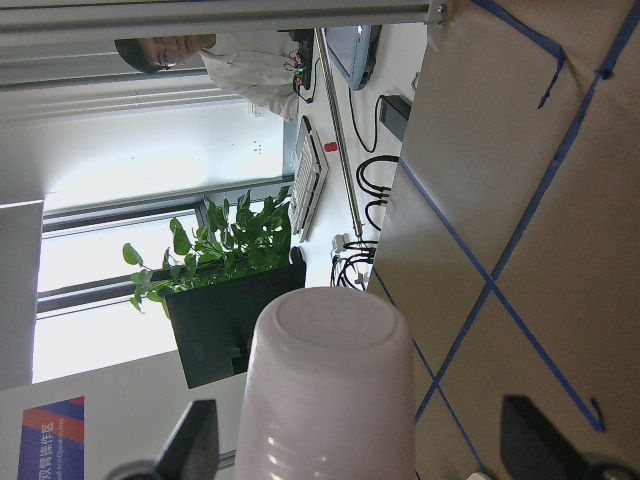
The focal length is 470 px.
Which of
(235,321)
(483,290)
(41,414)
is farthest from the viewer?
(41,414)

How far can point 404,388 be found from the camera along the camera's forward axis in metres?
0.172

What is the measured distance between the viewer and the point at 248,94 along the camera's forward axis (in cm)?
166.2

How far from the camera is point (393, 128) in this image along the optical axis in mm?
776

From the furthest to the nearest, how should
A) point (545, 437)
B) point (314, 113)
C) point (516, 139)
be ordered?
point (314, 113)
point (516, 139)
point (545, 437)

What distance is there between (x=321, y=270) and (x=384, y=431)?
127.2cm

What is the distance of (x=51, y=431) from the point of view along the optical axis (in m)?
2.364

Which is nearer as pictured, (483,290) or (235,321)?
(483,290)

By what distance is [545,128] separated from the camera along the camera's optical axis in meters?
0.415

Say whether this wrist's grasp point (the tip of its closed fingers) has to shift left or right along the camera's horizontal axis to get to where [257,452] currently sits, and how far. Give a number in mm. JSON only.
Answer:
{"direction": "left", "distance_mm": 37}

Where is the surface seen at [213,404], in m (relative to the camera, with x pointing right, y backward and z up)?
(-0.033, -0.141, -0.050)

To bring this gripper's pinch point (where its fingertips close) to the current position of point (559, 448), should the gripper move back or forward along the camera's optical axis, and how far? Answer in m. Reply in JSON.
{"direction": "back", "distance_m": 0.048}

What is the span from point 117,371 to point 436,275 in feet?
8.116

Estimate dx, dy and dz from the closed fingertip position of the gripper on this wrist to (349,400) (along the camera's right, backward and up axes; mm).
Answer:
(-2, -2, 2)

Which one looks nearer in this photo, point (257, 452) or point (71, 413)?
point (257, 452)

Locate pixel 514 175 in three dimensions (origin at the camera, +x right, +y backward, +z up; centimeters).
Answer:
(19.1, -46.3, 6.4)

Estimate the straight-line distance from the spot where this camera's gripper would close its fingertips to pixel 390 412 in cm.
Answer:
1.6

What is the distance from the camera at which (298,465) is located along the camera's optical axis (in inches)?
6.54

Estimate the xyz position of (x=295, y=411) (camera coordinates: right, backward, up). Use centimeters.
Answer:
(-0.9, -16.4, -6.0)

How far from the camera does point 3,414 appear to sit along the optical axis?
94.64 inches

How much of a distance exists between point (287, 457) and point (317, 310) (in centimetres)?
5.4

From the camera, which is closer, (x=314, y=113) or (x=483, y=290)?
(x=483, y=290)

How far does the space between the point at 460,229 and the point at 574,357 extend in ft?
0.638

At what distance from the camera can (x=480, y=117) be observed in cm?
49.3

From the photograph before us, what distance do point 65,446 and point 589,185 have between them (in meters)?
2.679

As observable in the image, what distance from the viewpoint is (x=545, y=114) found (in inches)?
16.21

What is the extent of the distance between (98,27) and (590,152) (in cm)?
42.7
